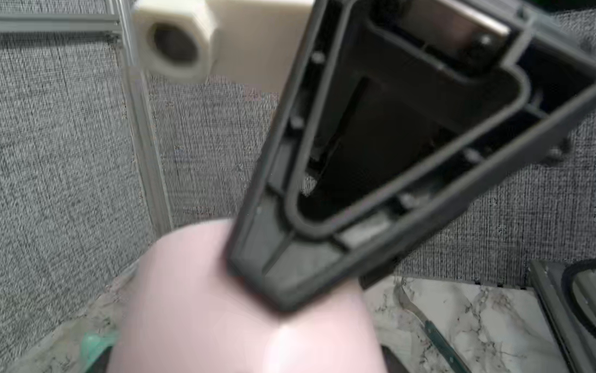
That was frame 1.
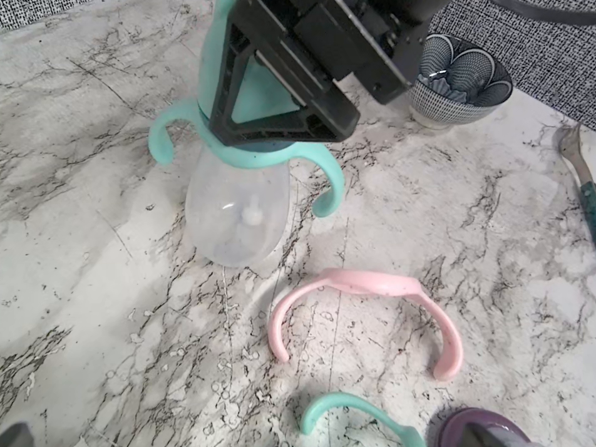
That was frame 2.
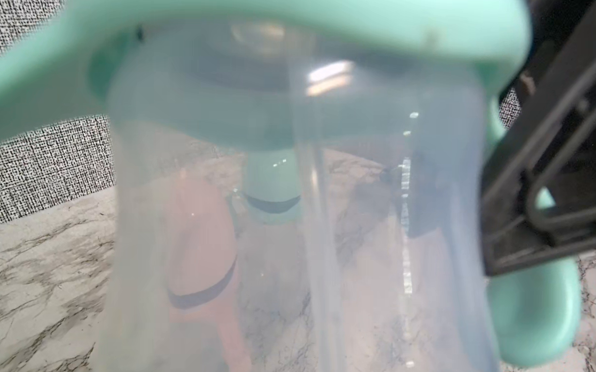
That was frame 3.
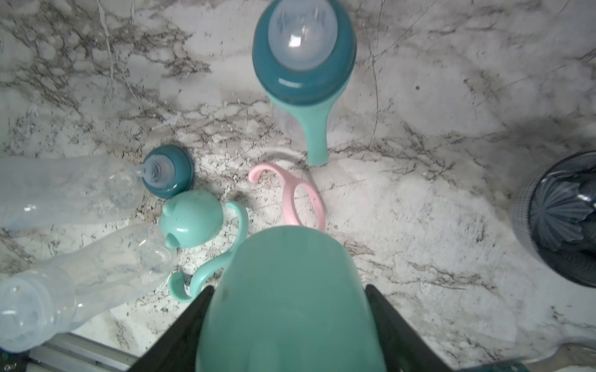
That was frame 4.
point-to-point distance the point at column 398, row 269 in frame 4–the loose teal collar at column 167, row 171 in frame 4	309 millimetres
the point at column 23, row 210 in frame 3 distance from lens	451 millimetres
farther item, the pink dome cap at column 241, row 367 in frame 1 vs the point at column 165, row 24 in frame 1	the point at column 165, row 24 in frame 1
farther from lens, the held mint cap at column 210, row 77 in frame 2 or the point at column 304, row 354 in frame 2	the point at column 304, row 354 in frame 2
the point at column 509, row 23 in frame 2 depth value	596 millimetres
